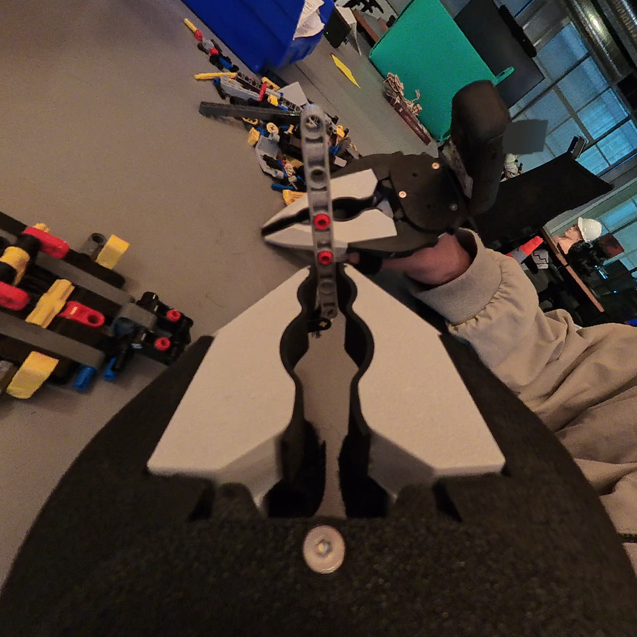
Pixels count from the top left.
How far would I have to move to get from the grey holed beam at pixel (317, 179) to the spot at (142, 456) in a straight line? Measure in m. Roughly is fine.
0.09

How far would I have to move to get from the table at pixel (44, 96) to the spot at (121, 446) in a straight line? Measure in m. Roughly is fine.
0.24

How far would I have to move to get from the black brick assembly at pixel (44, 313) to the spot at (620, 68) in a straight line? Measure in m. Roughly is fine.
7.17

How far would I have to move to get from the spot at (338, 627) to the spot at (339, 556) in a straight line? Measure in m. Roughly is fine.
0.01

